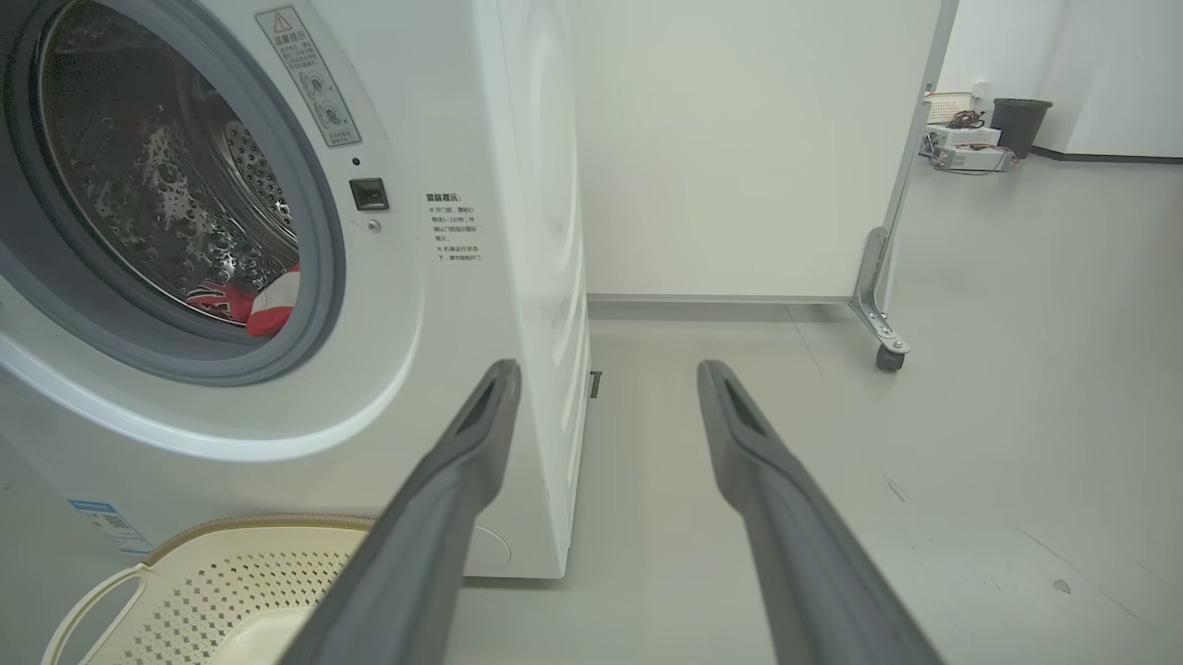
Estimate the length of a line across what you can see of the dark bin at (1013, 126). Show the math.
Physical size ≈ 26.9 cm
Edge pixels: (991, 123), (1037, 131)
Size in the image = √((1037 - 991)² + (131 - 123)²) = 47 px
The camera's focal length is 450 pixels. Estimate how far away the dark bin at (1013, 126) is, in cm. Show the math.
Distance from the camera = focal length × physical size / size in the image = 450 × 26.9 / 47 = 257.6 cm
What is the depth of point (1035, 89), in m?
2.71
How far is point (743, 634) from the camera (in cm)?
48.8
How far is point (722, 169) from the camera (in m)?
0.84
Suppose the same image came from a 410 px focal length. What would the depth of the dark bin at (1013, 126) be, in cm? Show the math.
Distance from the camera = focal length × physical size / size in the image = 410 × 26.9 / 47 = 234.7 cm
